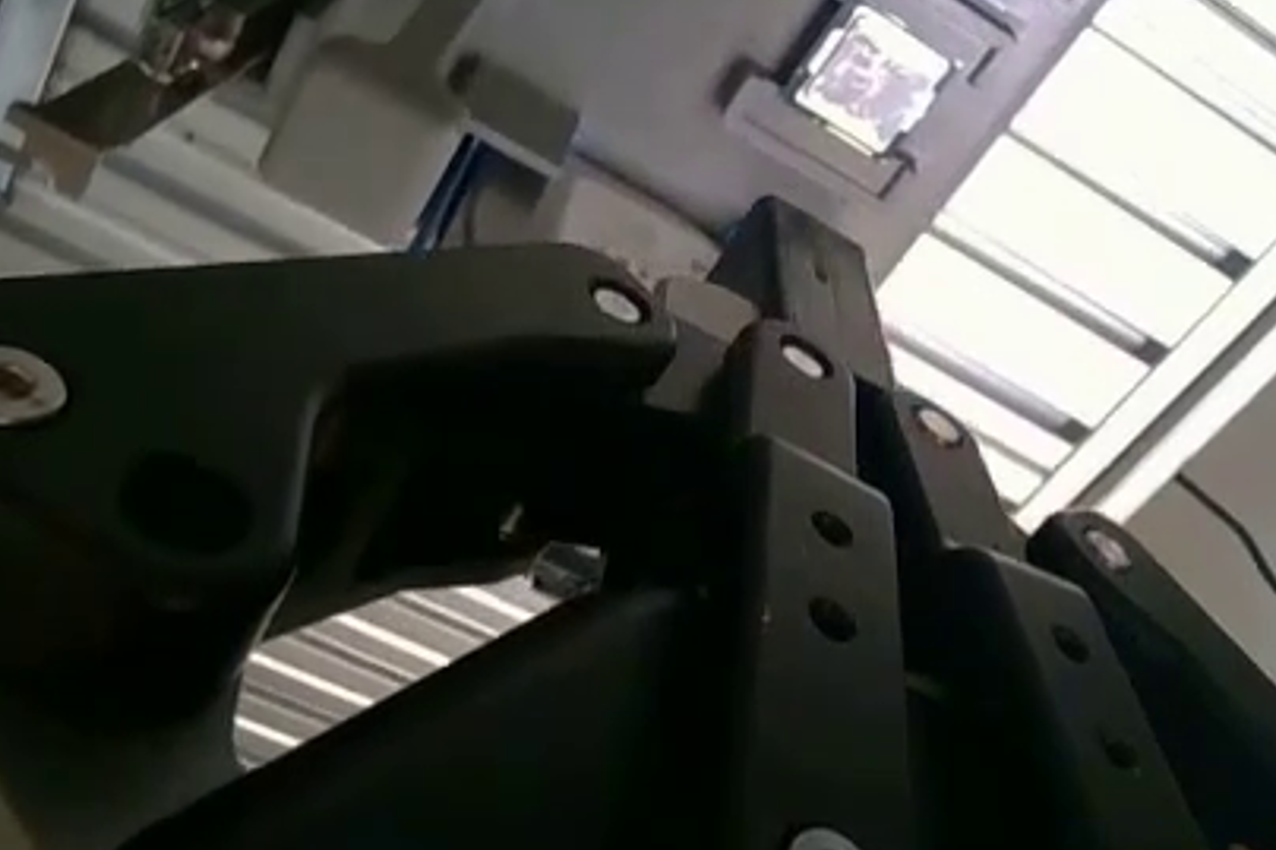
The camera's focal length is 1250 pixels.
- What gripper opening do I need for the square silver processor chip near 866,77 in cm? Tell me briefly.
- About 3.5 centimetres across.
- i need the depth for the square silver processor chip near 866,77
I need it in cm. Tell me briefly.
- About 34.2 centimetres.
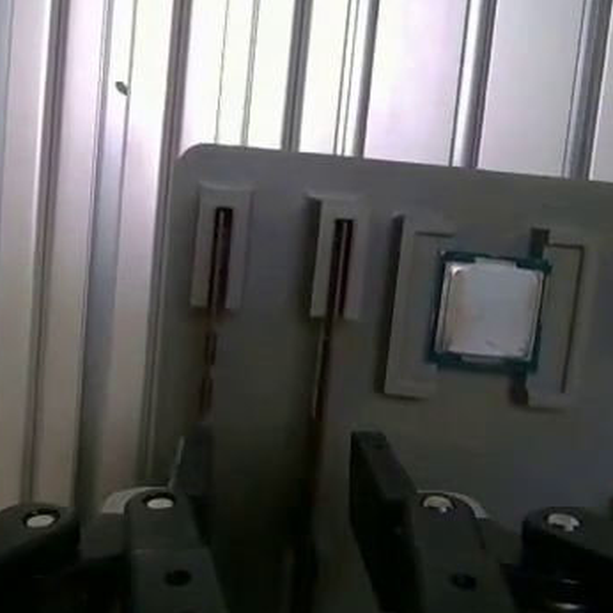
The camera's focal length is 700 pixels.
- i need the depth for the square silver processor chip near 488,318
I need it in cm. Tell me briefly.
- About 22.2 centimetres.
